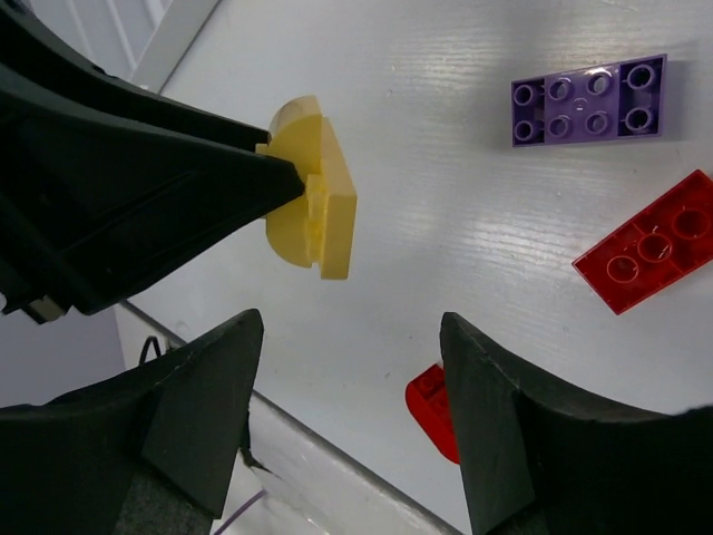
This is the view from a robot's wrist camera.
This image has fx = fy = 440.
1. Is the claim 'the purple lego near (613, 100) is not on the right side of the photo' correct?
no
2. If the arm was aimed at the yellow lego near (308, 231) but stopped at the purple lego near (613, 100), on which side of its target did it miss, right or left?
right
3. Is the gripper's horizontal pixel coordinate smaller or larger than the red lego near (664, 242)'s, when x is measured from the left edge of the camera image?
smaller
4. Would the red lego near (664, 242) sit on the left once the photo is rotated through 180 degrees?
yes
